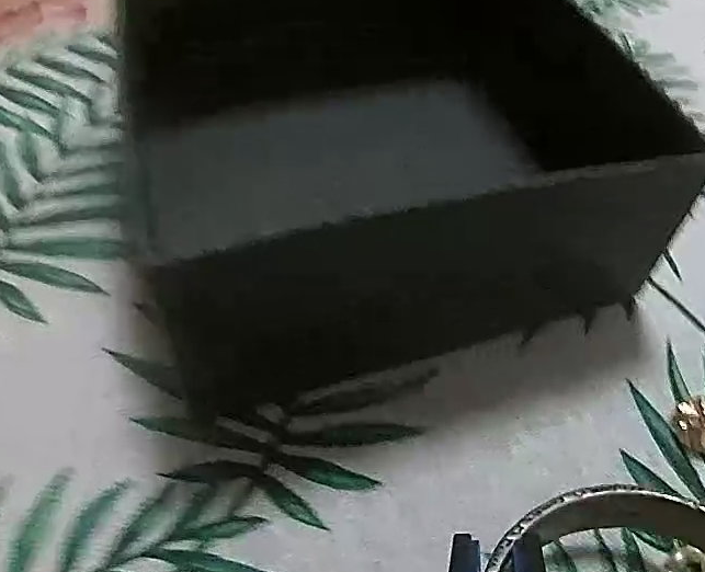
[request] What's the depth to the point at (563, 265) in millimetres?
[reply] Estimated at 153 mm.
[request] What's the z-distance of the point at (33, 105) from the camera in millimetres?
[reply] 230 mm or so.
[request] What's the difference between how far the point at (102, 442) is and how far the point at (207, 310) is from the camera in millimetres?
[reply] Something like 28 mm.
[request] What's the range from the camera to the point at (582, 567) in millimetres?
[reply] Roughly 134 mm from the viewpoint.
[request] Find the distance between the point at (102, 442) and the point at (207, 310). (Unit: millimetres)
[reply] Estimated: 53 mm.
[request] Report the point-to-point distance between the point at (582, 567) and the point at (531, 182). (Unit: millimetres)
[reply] approx 85 mm
